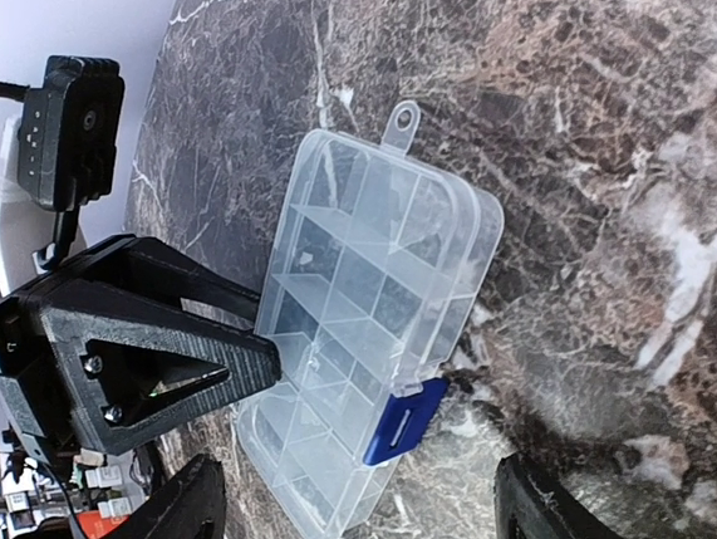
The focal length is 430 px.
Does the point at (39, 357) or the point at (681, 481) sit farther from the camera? the point at (39, 357)
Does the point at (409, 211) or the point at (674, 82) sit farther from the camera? the point at (409, 211)
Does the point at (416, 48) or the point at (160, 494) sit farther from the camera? the point at (416, 48)
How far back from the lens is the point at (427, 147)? 118 mm
